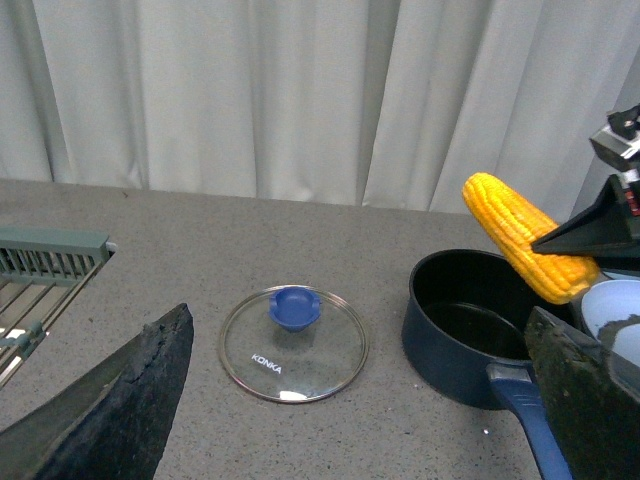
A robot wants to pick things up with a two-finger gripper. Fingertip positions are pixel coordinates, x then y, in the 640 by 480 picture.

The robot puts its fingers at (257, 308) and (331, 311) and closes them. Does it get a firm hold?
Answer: Yes

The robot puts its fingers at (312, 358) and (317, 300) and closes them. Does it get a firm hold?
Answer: Yes

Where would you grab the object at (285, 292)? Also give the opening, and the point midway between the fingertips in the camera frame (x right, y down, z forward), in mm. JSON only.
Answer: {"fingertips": [[260, 324], [326, 326]], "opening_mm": 74, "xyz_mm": [-29, 89, 449]}

